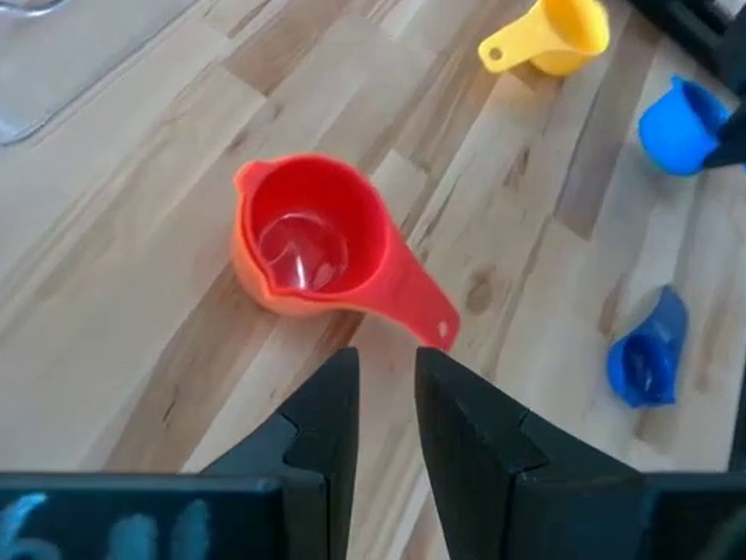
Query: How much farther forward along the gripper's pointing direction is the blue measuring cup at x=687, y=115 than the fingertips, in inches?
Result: Around 12.7 inches
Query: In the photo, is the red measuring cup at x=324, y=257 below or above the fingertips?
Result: Above
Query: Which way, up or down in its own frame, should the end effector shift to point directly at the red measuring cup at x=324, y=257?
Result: Down
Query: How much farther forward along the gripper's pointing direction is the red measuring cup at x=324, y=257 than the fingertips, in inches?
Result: Around 7.9 inches
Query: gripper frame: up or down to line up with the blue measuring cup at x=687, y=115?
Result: Up
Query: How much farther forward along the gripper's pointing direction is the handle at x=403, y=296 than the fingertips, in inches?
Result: Around 6.3 inches
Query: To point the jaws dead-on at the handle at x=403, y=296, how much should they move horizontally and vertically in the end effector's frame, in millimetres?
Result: Right by 20 millimetres, down by 44 millimetres
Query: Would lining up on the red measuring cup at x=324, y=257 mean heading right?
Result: No
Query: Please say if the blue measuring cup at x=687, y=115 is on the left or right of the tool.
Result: Right
